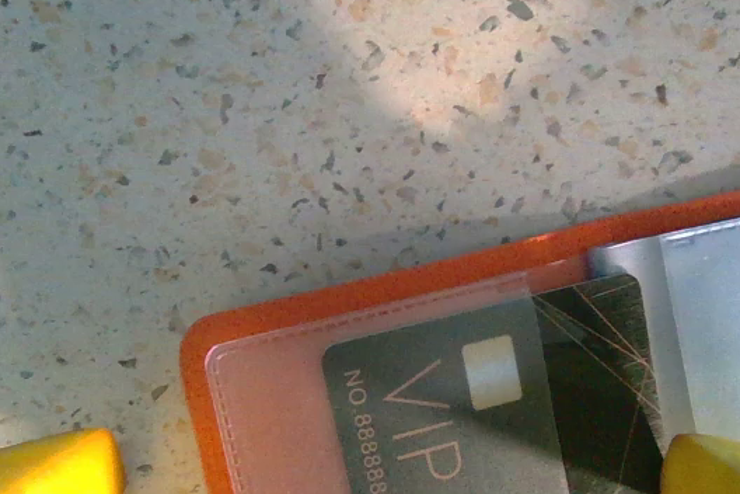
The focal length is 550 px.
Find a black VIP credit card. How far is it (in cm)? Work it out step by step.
Position in the image: (498, 427)
Edges: (352, 490), (658, 437)
Apparent span = sqrt((658 - 352)^2 + (490 - 437)^2) = 311 px
Physical span: about 5.2 cm
Distance from the camera = focal length * physical span / apparent span = 550 * 5.2 / 311 = 9.2 cm
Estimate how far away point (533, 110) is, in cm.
9.6
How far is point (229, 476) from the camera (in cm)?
9.4
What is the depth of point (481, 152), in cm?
9.7
